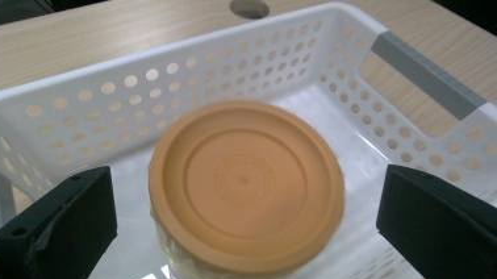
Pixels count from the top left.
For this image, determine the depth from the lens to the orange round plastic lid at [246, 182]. Approximately 12.0cm
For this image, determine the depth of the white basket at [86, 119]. Approximately 17.7cm
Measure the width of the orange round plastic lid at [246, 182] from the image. Approximately 7.6cm
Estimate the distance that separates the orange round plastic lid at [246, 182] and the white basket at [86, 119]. Approximately 11.5cm
